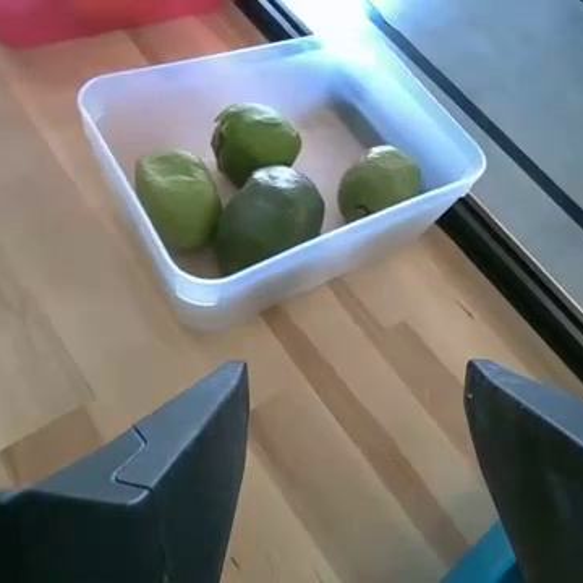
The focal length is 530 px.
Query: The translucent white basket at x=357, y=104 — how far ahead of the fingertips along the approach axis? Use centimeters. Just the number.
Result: 27.5
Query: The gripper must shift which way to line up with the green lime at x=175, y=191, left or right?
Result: left
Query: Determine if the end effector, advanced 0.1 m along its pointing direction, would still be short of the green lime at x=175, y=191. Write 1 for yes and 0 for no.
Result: 1
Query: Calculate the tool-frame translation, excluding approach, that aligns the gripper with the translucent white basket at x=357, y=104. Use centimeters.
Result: 1.5 right, 5.0 up
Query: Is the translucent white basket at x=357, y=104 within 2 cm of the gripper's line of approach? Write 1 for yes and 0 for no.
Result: 0
